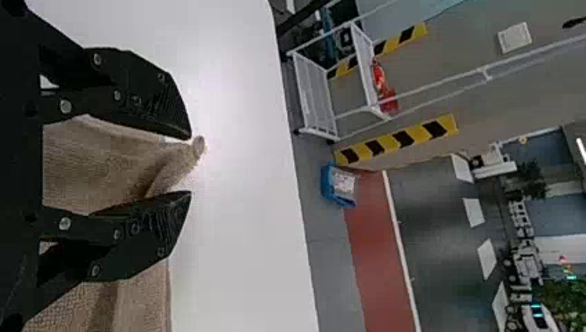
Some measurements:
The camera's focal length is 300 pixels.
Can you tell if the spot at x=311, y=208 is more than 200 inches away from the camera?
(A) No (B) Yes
(A) No
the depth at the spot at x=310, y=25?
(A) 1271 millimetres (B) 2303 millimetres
(B) 2303 millimetres
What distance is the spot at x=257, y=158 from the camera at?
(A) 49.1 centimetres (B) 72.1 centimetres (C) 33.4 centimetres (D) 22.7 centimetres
(C) 33.4 centimetres
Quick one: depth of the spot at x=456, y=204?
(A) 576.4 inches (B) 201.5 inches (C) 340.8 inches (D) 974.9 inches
(B) 201.5 inches
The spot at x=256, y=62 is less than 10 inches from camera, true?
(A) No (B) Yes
(A) No
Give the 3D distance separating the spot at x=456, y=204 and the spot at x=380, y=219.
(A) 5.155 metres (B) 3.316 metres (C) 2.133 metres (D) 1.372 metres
(B) 3.316 metres
